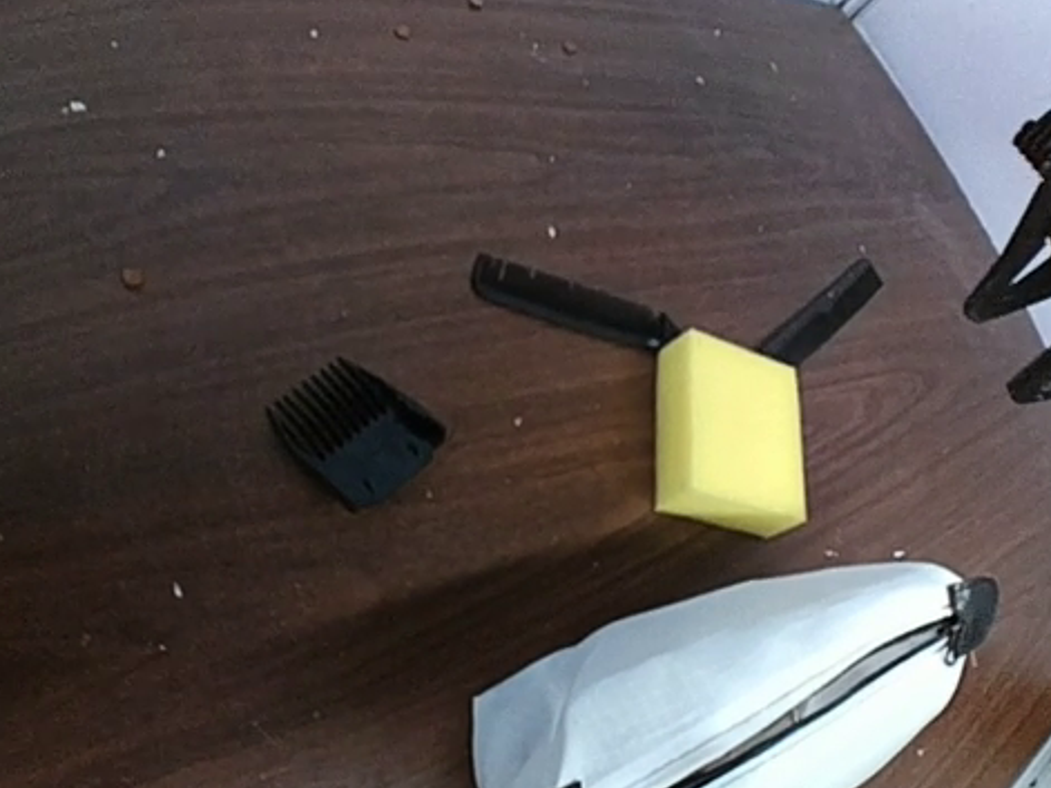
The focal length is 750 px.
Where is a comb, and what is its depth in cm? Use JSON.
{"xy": [346, 425], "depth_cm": 28.9}
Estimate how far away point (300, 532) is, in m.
0.27
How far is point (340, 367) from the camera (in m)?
0.30
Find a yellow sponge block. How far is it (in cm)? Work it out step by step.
Pixel: (728, 402)
Edges: (730, 527), (733, 344)
Size in the image = sqrt((733 - 730)^2 + (527 - 344)^2) = 183 px
Actual size ≈ 9.0 cm
Distance from the camera = focal length * actual size / size in the image = 750 * 9.0 / 183 = 36.9 cm
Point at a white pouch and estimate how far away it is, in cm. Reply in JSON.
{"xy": [759, 695], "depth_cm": 22.3}
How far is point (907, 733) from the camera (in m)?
0.26
